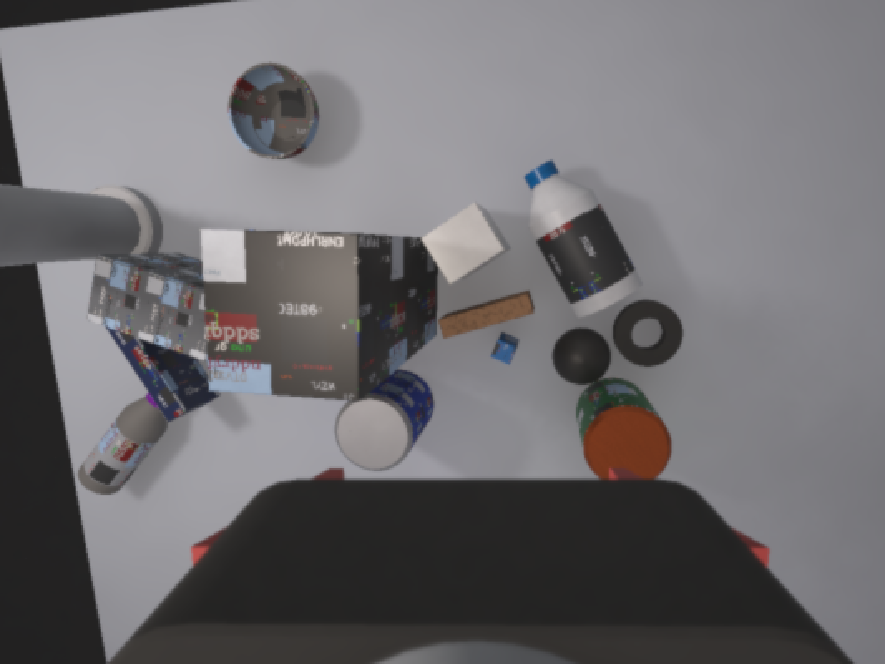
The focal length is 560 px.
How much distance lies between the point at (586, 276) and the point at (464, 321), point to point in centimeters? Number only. 12
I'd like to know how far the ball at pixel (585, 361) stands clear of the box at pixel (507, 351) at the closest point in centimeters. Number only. 3
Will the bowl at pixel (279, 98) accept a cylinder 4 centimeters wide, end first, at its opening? Yes.
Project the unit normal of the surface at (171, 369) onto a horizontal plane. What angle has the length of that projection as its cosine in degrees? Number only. 0
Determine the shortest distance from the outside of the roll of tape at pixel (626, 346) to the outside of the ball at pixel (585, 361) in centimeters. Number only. 1
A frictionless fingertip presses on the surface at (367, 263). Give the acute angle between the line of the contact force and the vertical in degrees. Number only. 90
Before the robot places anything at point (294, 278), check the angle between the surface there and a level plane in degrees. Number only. 0
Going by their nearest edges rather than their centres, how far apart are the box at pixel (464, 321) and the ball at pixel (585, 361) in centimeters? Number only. 4
